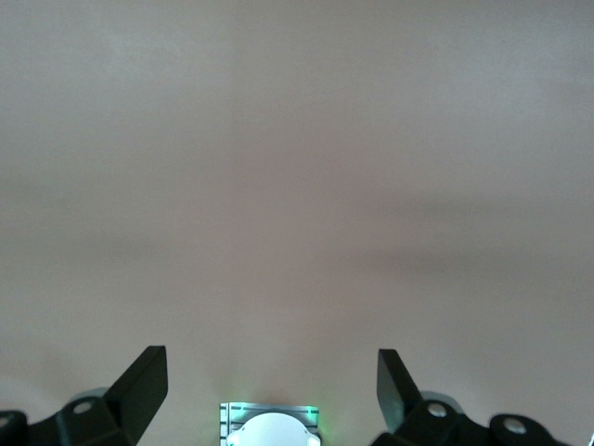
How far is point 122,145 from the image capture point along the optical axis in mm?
551

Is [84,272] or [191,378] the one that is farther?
[191,378]

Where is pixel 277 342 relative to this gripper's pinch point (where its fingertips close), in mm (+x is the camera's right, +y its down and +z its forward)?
(-28, 155, 489)

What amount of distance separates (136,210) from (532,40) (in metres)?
0.648

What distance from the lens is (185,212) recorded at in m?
0.581

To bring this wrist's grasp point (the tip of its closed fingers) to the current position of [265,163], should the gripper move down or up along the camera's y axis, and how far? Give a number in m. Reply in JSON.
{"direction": "up", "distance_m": 0.155}

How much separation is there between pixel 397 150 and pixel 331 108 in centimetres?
12.1

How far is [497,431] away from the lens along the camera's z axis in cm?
9.4

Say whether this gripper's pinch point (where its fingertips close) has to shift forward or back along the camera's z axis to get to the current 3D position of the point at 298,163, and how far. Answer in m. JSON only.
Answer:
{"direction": "forward", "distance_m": 0.395}

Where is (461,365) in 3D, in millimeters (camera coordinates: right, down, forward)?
(305, 265, 669)

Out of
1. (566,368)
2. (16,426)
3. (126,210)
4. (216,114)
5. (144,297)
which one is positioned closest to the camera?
(16,426)

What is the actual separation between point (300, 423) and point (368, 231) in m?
0.415

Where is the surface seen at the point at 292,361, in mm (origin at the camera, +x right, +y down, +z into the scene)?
(-12, 255, 665)

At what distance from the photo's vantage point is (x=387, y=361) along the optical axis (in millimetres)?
134

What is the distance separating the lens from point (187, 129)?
1.788 ft

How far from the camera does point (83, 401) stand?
0.107 metres

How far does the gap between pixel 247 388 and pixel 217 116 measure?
0.498 metres

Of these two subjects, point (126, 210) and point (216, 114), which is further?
point (126, 210)

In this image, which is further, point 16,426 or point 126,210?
point 126,210

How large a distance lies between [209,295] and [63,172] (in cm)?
30.4

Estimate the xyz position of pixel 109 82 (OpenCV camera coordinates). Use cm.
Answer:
(-27.9, -21.0, 52.5)

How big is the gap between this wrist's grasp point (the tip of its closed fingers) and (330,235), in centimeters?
43.6

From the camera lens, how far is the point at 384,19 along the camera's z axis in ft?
1.645

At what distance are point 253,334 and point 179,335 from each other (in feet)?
0.441

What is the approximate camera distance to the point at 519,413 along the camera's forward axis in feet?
2.301

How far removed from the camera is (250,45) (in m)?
0.512

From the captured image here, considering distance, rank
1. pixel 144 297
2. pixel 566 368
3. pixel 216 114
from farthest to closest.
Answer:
pixel 566 368
pixel 144 297
pixel 216 114
